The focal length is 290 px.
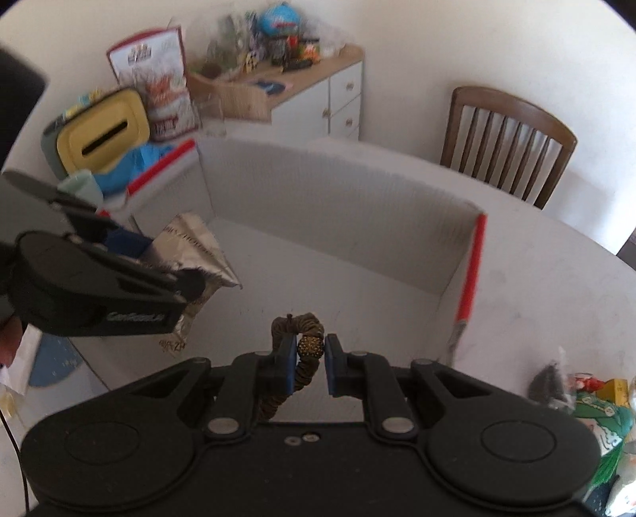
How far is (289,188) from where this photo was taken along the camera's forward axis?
268 millimetres

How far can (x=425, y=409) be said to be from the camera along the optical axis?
0.073 metres

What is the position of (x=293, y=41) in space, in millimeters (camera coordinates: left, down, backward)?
(52, -694, -693)

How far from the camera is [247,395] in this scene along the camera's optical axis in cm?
6.9

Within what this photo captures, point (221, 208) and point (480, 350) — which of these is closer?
point (480, 350)

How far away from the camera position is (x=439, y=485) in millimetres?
38

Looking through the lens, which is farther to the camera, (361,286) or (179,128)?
(179,128)

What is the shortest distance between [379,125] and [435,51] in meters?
0.382

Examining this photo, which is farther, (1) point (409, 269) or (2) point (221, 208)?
(2) point (221, 208)

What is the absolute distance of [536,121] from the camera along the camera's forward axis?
2.091ft

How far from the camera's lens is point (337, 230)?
0.901ft

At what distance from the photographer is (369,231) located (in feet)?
0.843

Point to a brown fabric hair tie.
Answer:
[298,326]

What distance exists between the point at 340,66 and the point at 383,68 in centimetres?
23.1

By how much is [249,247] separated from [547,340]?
339 mm

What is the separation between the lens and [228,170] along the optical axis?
28.8cm

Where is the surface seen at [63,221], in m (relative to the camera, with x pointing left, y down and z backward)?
(0.121, -0.025, -0.106)

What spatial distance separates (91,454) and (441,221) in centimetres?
23.5
